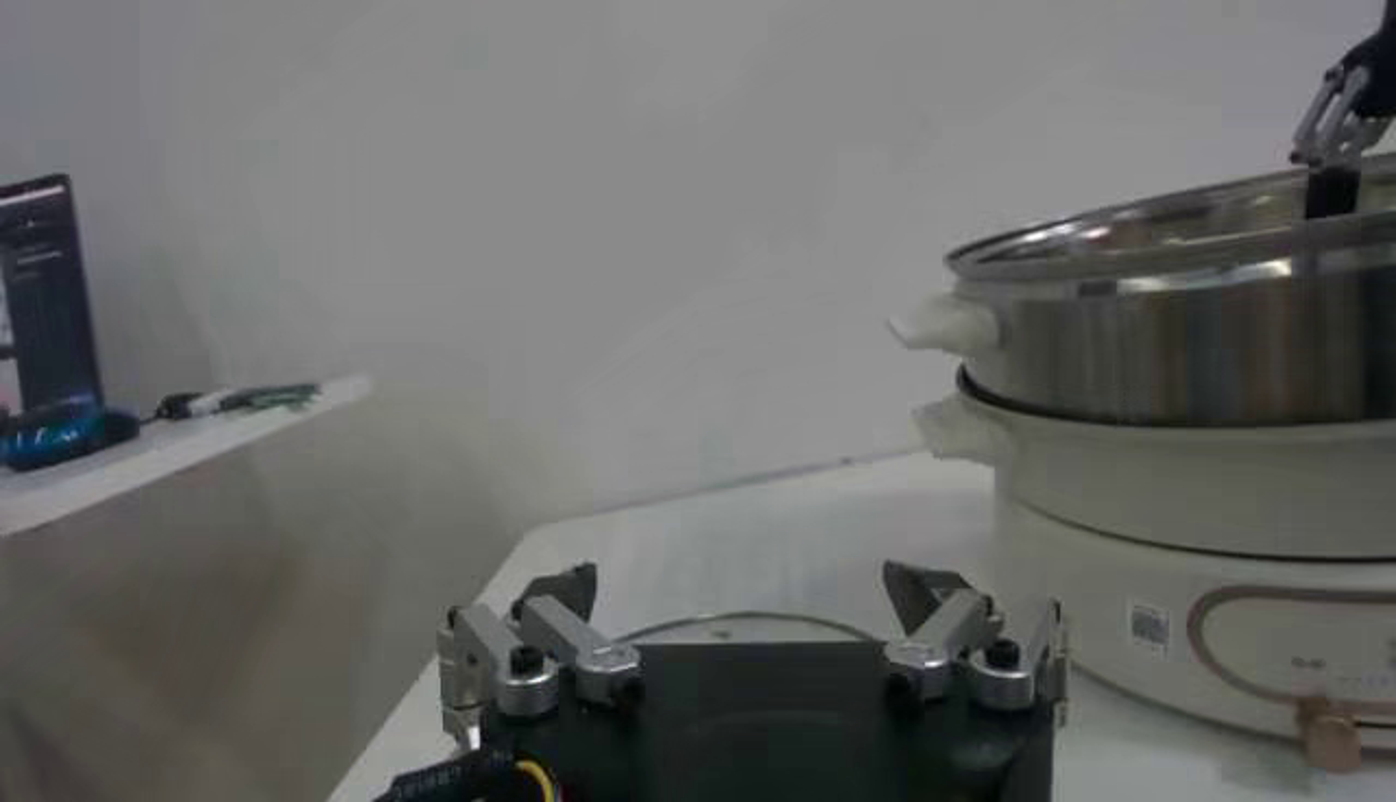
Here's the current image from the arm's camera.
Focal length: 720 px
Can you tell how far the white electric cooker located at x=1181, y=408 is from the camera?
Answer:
27.9cm.
